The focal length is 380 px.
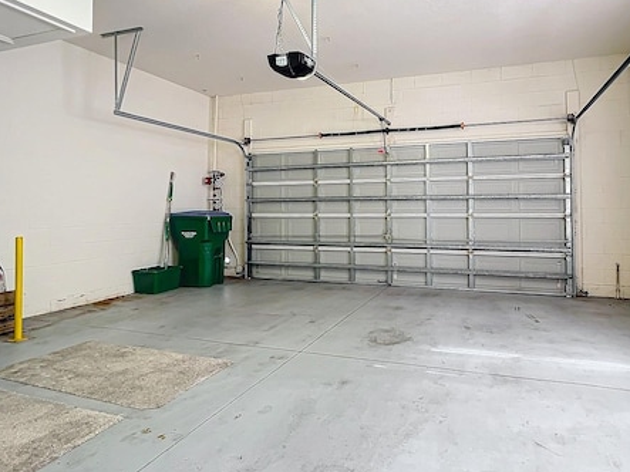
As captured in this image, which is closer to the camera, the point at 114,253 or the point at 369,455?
the point at 369,455

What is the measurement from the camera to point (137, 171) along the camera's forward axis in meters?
5.82

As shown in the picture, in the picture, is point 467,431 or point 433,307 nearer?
point 467,431

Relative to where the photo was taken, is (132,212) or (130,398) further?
(132,212)

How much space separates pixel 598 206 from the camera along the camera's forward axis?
180 inches

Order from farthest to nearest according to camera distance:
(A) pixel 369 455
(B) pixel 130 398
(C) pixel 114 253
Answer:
(C) pixel 114 253, (B) pixel 130 398, (A) pixel 369 455

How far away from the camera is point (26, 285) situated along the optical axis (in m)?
4.67

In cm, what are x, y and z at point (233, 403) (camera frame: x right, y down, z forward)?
(-45, 99, 248)

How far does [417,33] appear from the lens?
4.09 m

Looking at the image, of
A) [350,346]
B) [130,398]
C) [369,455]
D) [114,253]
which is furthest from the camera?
[114,253]

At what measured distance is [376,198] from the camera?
5895mm

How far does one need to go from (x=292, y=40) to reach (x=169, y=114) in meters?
2.68

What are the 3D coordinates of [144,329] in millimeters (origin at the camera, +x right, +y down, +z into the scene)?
(-1606, 883, 4119)

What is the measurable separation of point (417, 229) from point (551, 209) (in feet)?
6.18

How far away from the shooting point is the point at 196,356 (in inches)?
130

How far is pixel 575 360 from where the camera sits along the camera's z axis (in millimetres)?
2749

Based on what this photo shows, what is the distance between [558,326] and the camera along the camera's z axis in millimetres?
3576

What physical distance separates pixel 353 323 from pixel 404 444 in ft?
6.86

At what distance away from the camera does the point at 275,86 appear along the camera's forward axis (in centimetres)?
632

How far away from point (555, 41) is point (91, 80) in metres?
5.73

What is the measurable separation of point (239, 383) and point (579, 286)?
14.8 feet

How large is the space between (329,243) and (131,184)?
116 inches

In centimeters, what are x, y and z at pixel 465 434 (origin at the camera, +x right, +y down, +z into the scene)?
(79, 101, 195)
